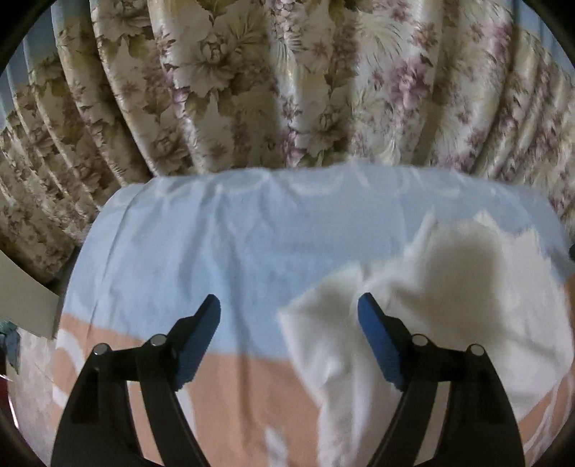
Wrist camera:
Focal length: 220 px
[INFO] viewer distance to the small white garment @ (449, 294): 0.177 m
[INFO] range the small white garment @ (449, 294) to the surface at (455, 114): 0.464 m
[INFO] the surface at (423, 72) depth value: 0.254 m
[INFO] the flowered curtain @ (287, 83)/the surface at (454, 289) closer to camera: the surface at (454, 289)
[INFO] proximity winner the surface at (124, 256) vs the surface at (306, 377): the surface at (306, 377)
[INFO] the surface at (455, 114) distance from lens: 0.355 m
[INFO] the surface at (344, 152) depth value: 0.557 m
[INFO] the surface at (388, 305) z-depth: 0.177 m
